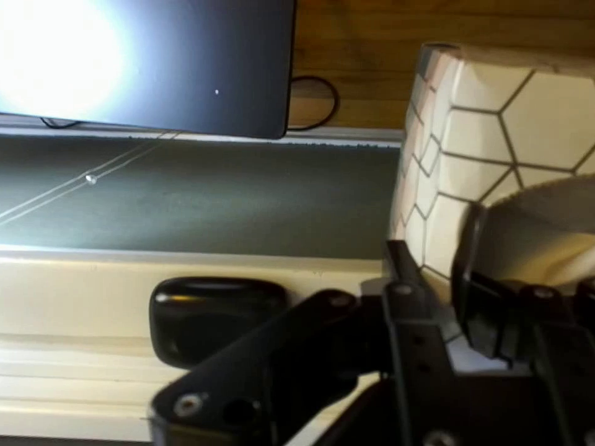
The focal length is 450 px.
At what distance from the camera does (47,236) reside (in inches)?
18.00

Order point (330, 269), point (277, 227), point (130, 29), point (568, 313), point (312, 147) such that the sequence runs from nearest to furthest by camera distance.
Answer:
point (568, 313) → point (330, 269) → point (130, 29) → point (277, 227) → point (312, 147)

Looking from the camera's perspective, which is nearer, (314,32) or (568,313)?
(568,313)

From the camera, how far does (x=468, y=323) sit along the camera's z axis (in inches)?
4.23

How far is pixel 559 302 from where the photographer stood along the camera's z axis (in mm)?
115

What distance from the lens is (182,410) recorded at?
0.085 m

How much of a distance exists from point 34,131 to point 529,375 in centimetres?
115.6

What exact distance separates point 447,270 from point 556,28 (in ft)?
3.646

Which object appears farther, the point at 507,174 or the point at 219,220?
the point at 219,220

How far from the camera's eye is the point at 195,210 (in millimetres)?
548

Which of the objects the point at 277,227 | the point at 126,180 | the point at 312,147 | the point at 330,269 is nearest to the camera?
the point at 330,269

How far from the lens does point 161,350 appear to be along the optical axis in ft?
0.949

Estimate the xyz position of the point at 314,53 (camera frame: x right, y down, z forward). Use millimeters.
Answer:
(40, -393, 1056)

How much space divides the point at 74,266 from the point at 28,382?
7.8cm

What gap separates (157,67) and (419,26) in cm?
76.0

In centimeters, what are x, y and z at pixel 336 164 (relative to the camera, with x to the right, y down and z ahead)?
(7.1, -10.5, 81.6)

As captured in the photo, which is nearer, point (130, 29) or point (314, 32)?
point (130, 29)

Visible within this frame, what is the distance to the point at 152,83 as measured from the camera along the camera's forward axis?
45.2 cm

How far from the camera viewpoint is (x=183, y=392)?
0.089m

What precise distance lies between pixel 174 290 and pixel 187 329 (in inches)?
1.01

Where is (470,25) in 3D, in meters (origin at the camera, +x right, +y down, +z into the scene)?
(0.390, -0.446, 1.004)

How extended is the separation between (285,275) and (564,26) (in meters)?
1.038

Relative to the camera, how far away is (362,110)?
1089 millimetres
